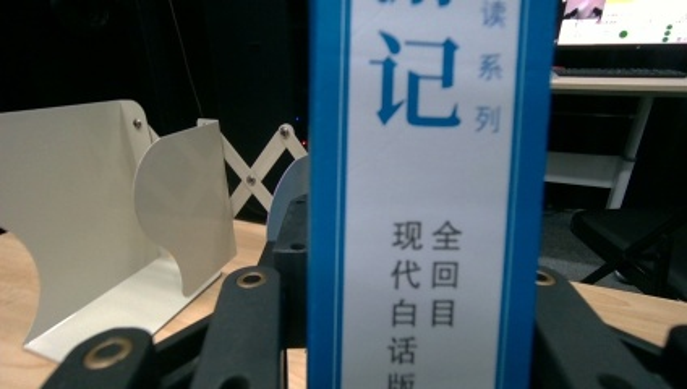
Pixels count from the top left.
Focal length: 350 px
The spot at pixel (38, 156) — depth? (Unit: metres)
0.268 metres
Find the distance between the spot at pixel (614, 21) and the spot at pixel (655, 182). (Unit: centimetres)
75.2 centimetres
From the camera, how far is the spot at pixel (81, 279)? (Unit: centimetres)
30.8 centimetres
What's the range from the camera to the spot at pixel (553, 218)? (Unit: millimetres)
1911 millimetres
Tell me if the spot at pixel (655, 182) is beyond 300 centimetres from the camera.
nope
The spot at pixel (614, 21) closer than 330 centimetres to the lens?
yep
